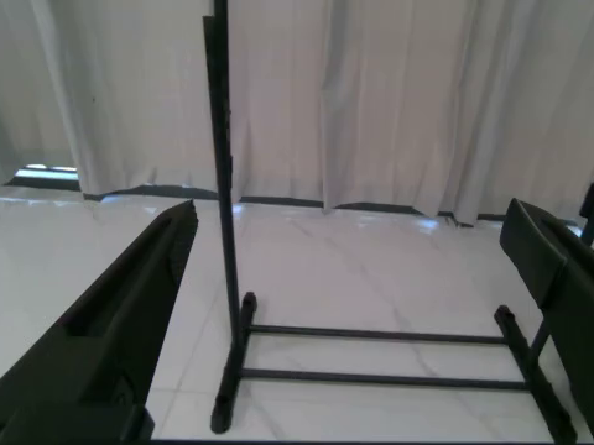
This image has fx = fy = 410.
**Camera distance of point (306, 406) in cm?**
87 centimetres.

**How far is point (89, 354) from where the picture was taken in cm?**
12 centimetres.

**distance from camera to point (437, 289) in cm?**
122 centimetres.

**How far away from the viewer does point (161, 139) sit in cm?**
158 centimetres.

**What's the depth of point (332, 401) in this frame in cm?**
88 centimetres.

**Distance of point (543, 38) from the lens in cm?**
126 centimetres.

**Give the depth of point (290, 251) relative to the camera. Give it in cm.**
138 centimetres.

